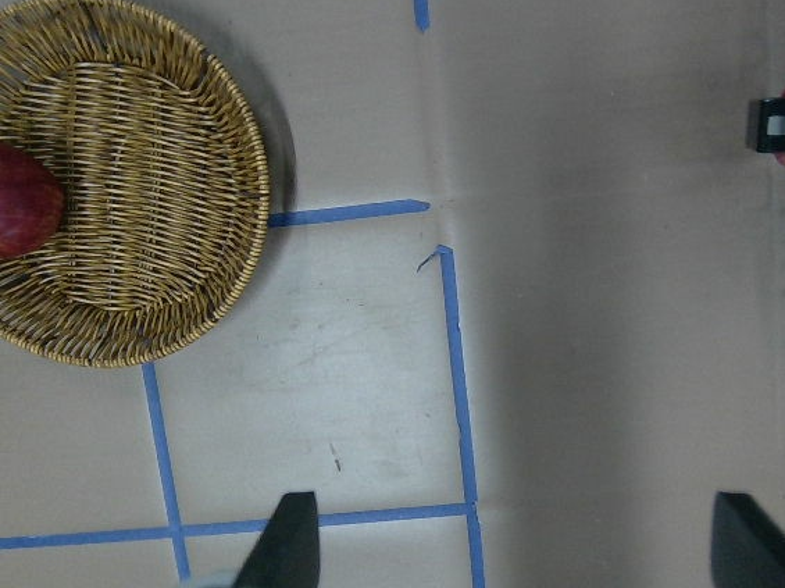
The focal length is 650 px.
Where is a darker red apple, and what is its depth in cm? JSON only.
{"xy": [32, 198], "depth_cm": 41.8}
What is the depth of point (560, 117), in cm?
45.4
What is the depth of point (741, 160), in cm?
45.8
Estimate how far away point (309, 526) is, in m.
0.14
